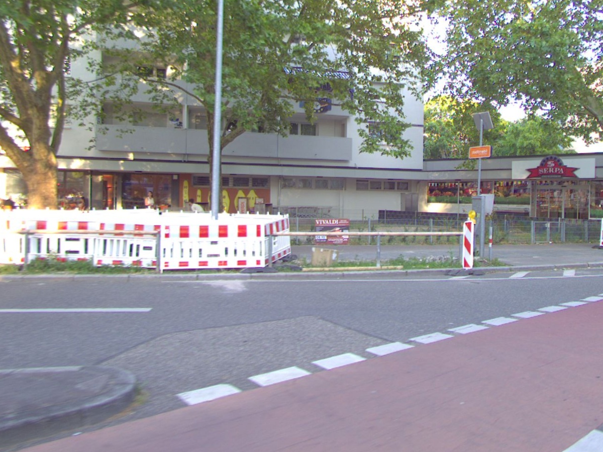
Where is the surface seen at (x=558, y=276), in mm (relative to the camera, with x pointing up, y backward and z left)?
(-1043, -10563, -5578)

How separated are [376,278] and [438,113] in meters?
67.6

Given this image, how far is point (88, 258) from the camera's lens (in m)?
10.5

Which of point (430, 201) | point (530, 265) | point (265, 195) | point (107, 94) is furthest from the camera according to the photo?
point (430, 201)

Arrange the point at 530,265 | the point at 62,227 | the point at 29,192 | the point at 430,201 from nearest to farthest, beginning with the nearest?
1. the point at 62,227
2. the point at 530,265
3. the point at 29,192
4. the point at 430,201

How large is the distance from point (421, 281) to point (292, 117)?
929 inches

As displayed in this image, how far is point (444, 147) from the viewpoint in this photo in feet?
230

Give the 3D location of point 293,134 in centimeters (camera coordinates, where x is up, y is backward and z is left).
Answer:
(548, -3038, 49)

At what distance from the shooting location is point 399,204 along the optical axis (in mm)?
32919

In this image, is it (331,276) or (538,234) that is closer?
(331,276)

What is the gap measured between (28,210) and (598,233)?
858 inches

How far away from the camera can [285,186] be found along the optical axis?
1225 inches

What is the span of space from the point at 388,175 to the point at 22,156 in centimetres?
2033

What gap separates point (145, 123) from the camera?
29807 mm

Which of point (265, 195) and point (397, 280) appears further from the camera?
point (265, 195)

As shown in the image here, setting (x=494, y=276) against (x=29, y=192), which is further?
(x=29, y=192)

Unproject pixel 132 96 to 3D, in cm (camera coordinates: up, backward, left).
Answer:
(704, -2788, 951)

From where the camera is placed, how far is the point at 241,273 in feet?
33.2

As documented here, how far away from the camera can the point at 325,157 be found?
3143cm

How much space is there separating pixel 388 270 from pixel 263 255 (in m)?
2.73

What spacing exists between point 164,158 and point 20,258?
63.0 ft

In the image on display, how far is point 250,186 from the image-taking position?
100ft

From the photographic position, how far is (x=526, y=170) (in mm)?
27324
